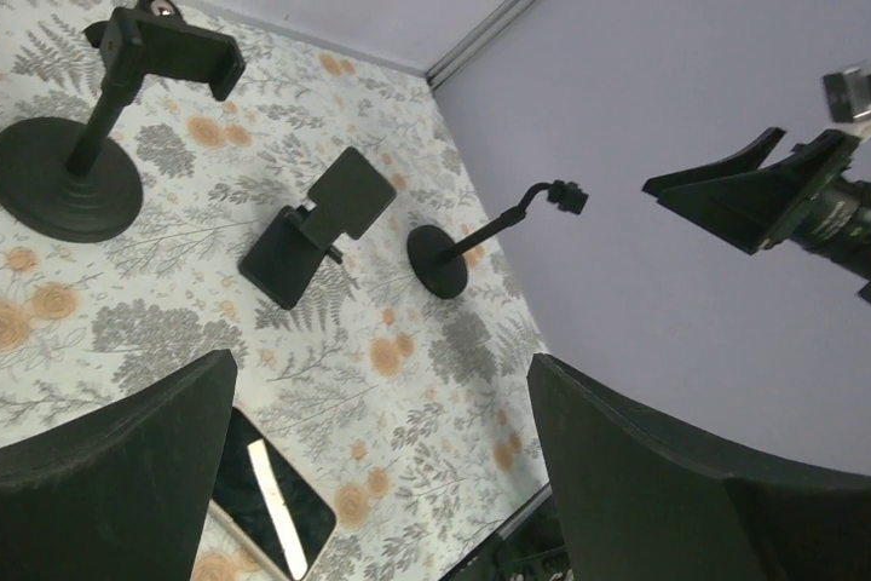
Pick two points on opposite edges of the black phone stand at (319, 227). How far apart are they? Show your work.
Real size ≈ 16.3 cm
Edges: (259, 287), (376, 171)
Apparent size = sqrt((376 - 259)^2 + (287 - 171)^2) = 165 px
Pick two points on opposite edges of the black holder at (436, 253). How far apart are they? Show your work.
Real size ≈ 21.6 cm
Edges: (416, 275), (558, 180)
Apparent size = sqrt((558 - 416)^2 + (275 - 180)^2) = 171 px
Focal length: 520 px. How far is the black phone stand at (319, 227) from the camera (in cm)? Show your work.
Distance = focal length * real size / apparent size = 520 * 16.3 / 165 = 51.4 cm
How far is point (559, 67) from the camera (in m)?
0.87
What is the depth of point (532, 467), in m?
0.71
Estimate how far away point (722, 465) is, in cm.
7.0
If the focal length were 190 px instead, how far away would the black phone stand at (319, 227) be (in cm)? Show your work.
Distance = focal length * real size / apparent size = 190 * 16.3 / 165 = 18.8 cm
